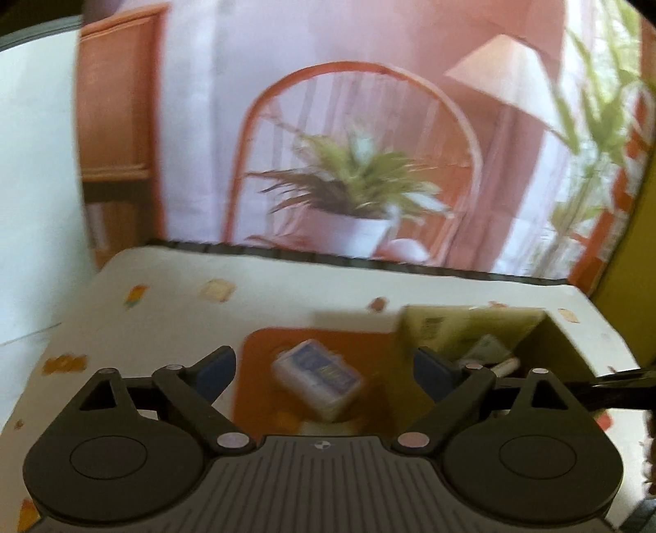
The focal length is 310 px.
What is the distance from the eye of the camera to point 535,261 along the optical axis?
0.585 metres

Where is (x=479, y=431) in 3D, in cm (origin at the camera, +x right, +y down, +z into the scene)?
(3.7, 3.6, 6.1)

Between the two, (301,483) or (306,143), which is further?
(306,143)

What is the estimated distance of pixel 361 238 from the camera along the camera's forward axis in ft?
1.759

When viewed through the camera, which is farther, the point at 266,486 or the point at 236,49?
the point at 236,49

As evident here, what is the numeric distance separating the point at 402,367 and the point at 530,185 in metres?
0.467

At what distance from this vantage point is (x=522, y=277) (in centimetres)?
61.4

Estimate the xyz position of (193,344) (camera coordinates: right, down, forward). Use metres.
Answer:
(-0.147, 0.072, 0.325)

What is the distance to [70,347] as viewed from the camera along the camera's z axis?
0.903 ft

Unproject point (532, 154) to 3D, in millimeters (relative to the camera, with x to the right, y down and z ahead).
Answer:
(386, -232, 436)

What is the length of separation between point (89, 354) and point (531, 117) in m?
0.746

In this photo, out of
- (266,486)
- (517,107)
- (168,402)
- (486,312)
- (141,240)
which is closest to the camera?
(266,486)

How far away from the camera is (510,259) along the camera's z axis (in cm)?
57.7

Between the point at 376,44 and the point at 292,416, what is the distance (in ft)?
1.606

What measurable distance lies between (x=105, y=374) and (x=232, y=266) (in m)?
0.387

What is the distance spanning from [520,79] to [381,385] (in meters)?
0.520

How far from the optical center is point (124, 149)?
42.9 cm

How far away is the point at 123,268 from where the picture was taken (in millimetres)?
418

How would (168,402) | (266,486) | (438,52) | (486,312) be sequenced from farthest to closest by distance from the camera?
1. (438,52)
2. (486,312)
3. (168,402)
4. (266,486)

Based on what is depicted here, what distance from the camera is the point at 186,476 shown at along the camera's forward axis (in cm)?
4.8

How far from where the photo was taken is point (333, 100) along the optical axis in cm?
40.2

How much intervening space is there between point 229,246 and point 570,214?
721mm

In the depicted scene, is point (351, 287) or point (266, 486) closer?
point (266, 486)
